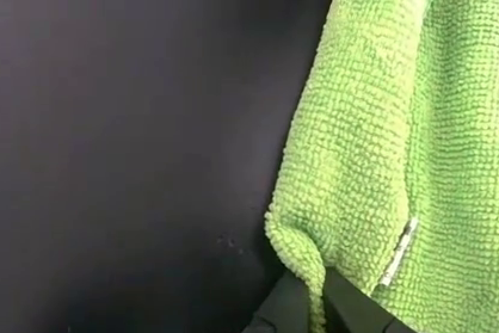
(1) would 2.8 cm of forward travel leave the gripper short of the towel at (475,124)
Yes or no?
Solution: No.
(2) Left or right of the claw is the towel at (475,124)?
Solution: Relative to my fingers, the towel at (475,124) is on my right.
